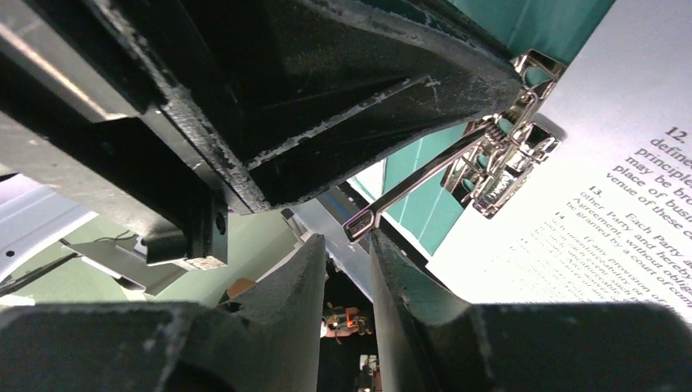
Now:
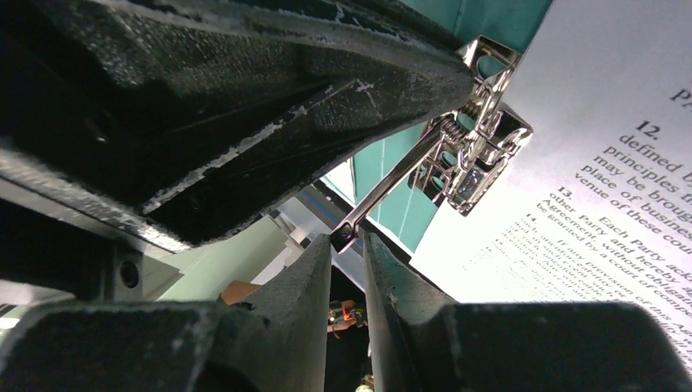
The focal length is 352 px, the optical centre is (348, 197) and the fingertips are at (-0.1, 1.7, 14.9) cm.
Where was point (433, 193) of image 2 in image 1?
[462, 195]
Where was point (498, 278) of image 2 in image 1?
[517, 278]
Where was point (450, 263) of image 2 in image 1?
[468, 265]
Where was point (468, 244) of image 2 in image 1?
[491, 245]
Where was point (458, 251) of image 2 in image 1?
[479, 252]
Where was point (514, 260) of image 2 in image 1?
[538, 258]
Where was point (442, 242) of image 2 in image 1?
[464, 245]
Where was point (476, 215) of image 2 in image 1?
[501, 218]
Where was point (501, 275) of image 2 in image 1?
[521, 275]
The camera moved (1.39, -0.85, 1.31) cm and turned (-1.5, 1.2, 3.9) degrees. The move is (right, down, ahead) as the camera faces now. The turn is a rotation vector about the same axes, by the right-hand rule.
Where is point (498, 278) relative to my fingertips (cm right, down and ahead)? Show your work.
Same point in image 1: (517, 278)
Lens distortion: small
With the camera's turn undone = (517, 278) rotated by (1.5, -1.2, -3.9) degrees = (512, 256)
Shift in y = 256 - 278 = -22 px
Pixels from centre = 256 - 197 = 59 px
Depth = (focal length × move down - pixels from centre × move ahead) / shift = (352 × (-0.85) - 59 × 1.31) / (-22) = (-299.2 - 77.29) / (-22) = -376.49 / (-22) = 17.1 cm
Right of the camera = (x - centre x) × depth / focal length = (498 - 348) × 17.1 / 352 = 7.3 cm
Down from the camera = (y - centre y) × depth / focal length = (278 - 197) × 17.1 / 352 = 3.9 cm
From the fingertips = (right, down, depth) - fingertips = (7.3, 3.9, 17.1) - (-0.1, 1.7, 14.9) = (7.4, 2.2, 2.2) cm
Between the fingers? no
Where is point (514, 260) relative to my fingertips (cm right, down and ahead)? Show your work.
Same point in image 1: (538, 258)
Lens distortion: small
With the camera's turn undone = (538, 258) rotated by (1.5, -1.2, -3.9) degrees = (531, 235)
Shift in y = 235 - 260 = -25 px
Pixels from centre = 235 - 197 = 38 px
Depth = (focal length × move down - pixels from centre × move ahead) / shift = (352 × (-0.85) - 38 × 1.31) / (-25) = (-299.2 - 49.78) / (-25) = -348.98 / (-25) = 14.0 cm
Right of the camera = (x - centre x) × depth / focal length = (514 - 348) × 14.0 / 352 = 6.6 cm
Down from the camera = (y - centre y) × depth / focal length = (260 - 197) × 14.0 / 352 = 2.5 cm
From the fingertips = (right, down, depth) - fingertips = (6.6, 2.5, 14.0) - (-0.1, 1.7, 14.9) = (6.7, 0.8, -0.9) cm
Between the fingers? no
